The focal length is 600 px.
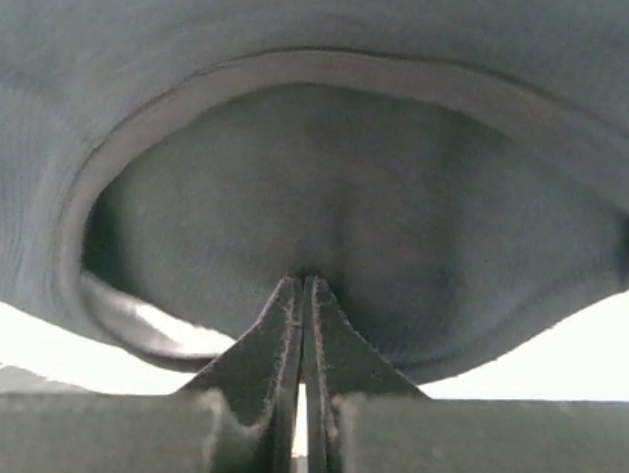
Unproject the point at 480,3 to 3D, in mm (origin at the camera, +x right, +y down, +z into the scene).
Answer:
(28, -39, 100)

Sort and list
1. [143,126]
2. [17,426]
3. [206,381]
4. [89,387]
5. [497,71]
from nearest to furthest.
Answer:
[17,426] < [206,381] < [497,71] < [143,126] < [89,387]

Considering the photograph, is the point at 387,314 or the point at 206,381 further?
the point at 387,314

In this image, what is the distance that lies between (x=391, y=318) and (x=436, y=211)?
0.100 ft

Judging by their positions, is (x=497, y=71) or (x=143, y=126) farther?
(x=143, y=126)

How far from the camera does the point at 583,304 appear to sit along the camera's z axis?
126mm

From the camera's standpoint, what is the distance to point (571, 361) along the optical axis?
14.5 cm

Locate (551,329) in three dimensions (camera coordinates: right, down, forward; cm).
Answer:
(5.5, 2.1, 14.0)

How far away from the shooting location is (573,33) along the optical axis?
10.0 cm

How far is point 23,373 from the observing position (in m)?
0.219

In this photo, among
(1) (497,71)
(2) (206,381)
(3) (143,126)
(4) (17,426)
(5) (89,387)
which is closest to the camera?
(4) (17,426)

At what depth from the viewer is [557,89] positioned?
4.15 inches

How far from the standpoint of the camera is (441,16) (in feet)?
0.336

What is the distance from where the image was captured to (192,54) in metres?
0.116

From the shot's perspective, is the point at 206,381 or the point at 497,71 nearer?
the point at 206,381

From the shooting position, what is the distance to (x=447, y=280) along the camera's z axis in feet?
0.433

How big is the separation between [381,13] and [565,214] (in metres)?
0.053

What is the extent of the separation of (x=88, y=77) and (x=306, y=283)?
65mm

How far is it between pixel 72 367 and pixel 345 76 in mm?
151

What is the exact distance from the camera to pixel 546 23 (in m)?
0.100

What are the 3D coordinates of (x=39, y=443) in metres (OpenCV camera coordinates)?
(-0.015, 0.011, 0.033)

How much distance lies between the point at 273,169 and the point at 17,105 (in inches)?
2.40

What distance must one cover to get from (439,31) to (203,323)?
0.098m
